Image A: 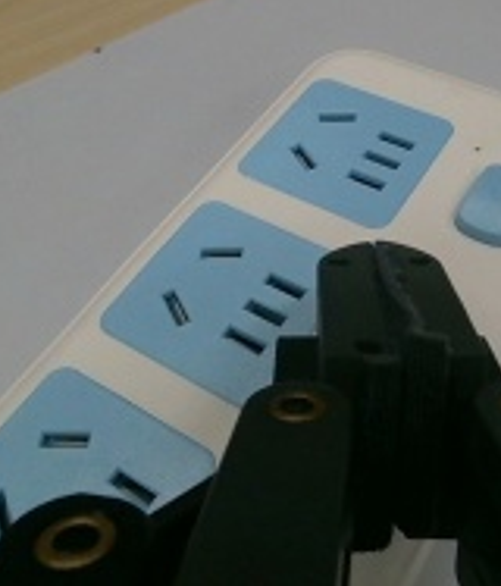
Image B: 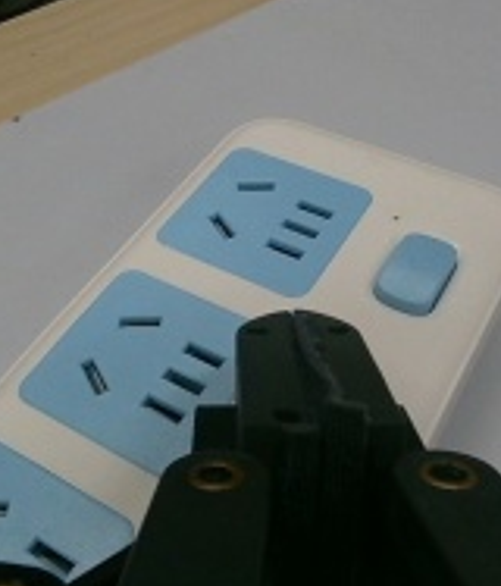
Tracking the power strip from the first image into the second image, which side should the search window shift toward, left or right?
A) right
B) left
B)
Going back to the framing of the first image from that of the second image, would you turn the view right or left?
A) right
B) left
B)
